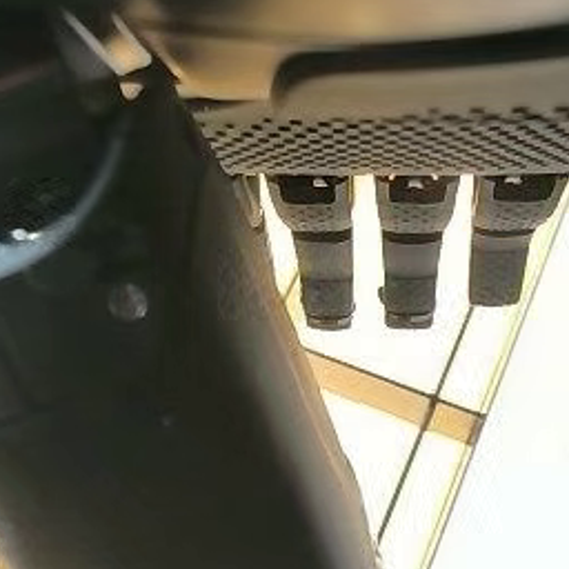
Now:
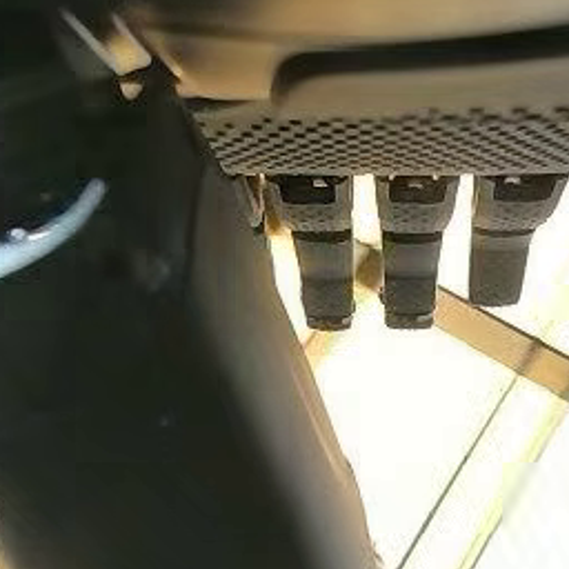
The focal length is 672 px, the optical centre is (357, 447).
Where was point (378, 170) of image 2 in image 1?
on the gripper
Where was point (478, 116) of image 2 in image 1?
on the gripper
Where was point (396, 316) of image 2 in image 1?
on the gripper
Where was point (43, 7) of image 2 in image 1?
on the gripper
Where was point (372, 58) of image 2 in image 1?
on the gripper
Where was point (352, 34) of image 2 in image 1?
on the gripper
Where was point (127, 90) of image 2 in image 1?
on the gripper
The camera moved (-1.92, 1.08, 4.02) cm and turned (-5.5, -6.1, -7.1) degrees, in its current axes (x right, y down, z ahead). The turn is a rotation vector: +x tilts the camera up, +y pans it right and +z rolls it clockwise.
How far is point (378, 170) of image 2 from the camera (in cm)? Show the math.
Match in image 1: it moves with the camera, so can't triangulate
Depth ≈ 8.2 cm
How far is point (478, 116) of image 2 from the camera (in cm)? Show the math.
Match in image 1: it moves with the camera, so can't triangulate
Depth ≈ 6.4 cm
